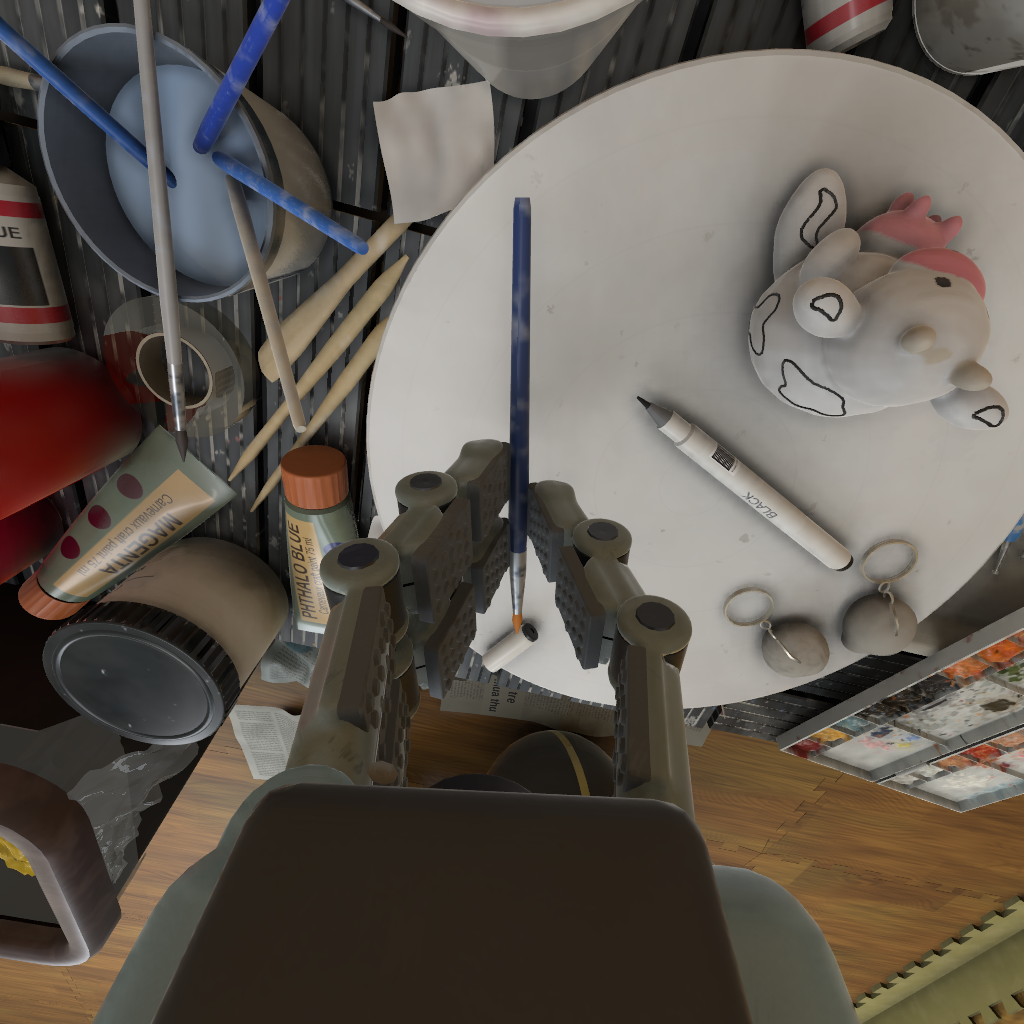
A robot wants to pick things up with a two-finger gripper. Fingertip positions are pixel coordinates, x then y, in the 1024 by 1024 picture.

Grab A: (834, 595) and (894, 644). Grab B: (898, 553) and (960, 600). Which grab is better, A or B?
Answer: A

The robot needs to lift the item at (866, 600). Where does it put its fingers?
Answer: [[877, 667], [889, 546]]

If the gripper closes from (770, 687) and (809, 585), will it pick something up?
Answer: Yes

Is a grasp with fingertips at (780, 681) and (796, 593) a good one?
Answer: Yes

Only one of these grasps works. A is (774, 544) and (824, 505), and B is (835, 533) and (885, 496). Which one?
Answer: A

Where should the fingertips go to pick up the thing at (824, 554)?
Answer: [[717, 510], [778, 454]]

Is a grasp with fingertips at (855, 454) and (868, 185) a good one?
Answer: Yes

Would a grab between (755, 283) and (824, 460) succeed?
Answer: No

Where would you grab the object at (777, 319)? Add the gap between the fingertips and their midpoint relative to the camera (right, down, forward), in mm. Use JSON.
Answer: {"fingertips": [[776, 433], [984, 175]], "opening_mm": 77, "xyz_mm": [103, -56, 141]}

